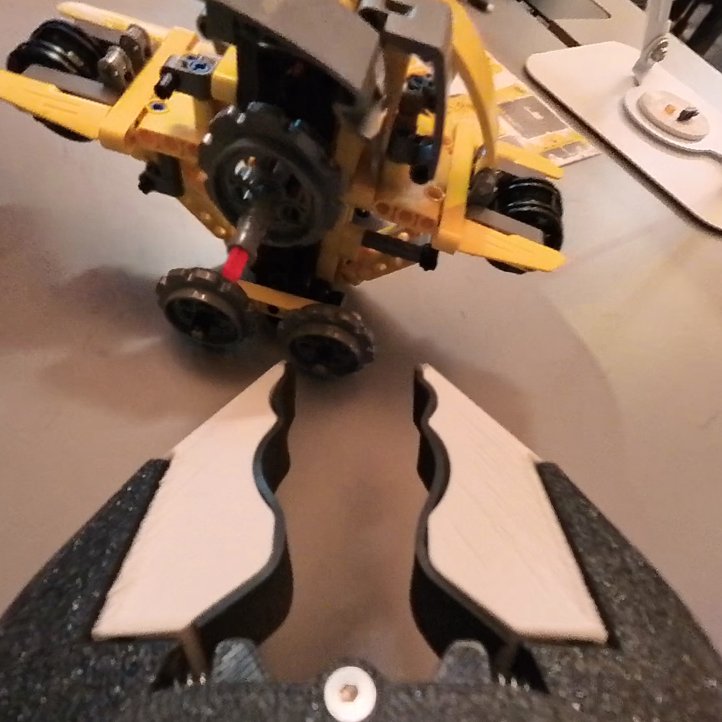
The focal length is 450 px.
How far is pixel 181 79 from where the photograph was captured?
144 mm

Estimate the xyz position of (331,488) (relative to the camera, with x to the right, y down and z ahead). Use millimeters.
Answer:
(-12, 52, 171)

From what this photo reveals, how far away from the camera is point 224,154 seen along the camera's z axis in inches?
4.73

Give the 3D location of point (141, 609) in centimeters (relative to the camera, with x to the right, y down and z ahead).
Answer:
(-3.2, 3.7, 6.1)

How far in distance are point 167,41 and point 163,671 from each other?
0.662 feet

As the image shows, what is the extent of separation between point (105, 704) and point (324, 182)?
117 millimetres

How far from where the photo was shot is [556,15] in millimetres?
488

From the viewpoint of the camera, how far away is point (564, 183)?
328 mm

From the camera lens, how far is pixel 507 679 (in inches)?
2.42

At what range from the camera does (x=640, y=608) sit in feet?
0.203

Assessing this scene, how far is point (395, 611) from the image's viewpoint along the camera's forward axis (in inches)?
5.91

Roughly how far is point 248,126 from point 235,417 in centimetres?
7.1

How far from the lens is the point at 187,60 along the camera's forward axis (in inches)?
5.75

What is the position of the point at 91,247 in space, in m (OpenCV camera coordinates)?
(-0.124, -0.050, 0.212)

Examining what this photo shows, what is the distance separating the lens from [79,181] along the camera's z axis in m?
0.233

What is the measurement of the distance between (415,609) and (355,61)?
11.0 centimetres
